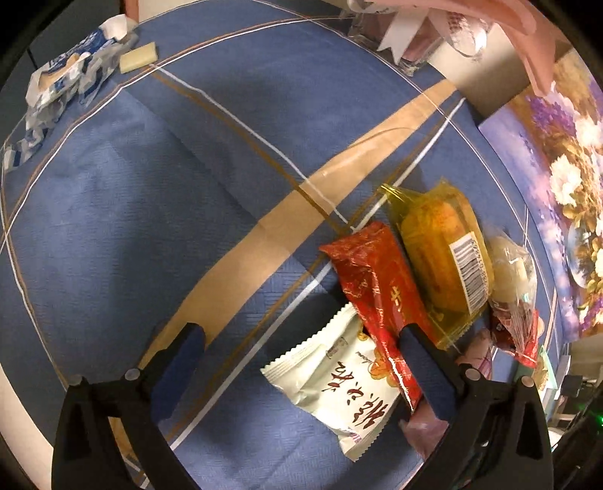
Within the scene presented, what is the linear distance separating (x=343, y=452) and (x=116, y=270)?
17.1cm

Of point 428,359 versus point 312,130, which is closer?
point 428,359

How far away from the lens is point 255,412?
10.6 centimetres

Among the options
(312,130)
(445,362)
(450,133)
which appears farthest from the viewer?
(450,133)

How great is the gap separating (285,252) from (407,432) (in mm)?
135

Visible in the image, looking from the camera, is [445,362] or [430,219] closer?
[445,362]

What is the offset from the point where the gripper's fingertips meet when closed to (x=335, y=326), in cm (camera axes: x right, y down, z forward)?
(1.7, -0.1, -2.1)

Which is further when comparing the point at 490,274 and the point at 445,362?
the point at 490,274

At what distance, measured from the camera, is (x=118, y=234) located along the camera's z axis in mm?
103

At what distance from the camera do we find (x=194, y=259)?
0.11m

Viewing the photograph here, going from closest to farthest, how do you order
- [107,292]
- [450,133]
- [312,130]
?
[107,292]
[312,130]
[450,133]

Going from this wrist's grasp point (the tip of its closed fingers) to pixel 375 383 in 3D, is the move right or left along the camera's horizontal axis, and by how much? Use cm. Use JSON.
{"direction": "right", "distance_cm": 4.1}

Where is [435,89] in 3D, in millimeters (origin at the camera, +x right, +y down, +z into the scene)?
(188, -235, 216)

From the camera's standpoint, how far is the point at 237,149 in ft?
0.43

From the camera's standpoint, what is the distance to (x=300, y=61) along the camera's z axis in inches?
6.35

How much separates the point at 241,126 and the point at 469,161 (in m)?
0.24

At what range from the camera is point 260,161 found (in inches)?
5.19

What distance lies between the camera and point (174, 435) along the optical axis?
3.55 inches

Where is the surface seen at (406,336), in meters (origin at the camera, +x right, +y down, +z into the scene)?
(0.051, 0.037, 0.098)

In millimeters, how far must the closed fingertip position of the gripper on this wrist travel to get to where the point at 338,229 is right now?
57

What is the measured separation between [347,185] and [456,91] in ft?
1.12

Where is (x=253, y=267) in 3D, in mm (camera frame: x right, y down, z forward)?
(-25, 5, 120)

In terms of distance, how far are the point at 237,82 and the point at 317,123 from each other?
0.07 m

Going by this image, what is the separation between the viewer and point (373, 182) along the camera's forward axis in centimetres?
15.0

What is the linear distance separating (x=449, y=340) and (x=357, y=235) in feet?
0.31

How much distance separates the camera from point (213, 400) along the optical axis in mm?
102

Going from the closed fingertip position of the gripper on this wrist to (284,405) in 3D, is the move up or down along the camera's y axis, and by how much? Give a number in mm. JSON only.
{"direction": "down", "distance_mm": 47}
